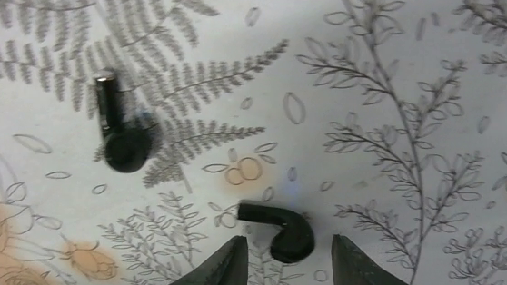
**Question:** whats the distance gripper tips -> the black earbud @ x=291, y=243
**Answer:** 0.2 centimeters

